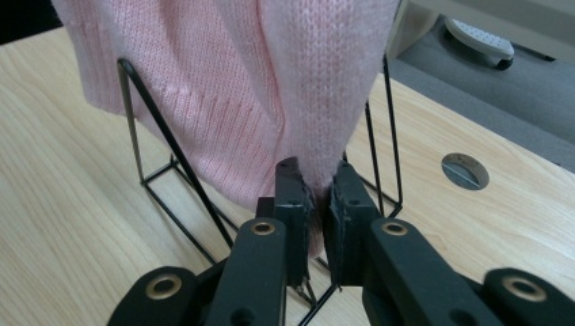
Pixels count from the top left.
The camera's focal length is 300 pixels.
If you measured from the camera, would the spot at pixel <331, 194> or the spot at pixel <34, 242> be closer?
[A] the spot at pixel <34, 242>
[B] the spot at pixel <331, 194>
B
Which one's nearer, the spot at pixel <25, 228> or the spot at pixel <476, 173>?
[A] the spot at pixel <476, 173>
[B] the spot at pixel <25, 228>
B
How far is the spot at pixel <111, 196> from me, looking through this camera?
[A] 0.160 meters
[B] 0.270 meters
B
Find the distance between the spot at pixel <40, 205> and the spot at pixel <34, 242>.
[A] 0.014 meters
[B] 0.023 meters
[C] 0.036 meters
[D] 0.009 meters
C
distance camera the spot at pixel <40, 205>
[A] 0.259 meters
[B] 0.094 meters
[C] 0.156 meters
A
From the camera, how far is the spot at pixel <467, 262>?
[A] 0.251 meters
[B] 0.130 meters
A
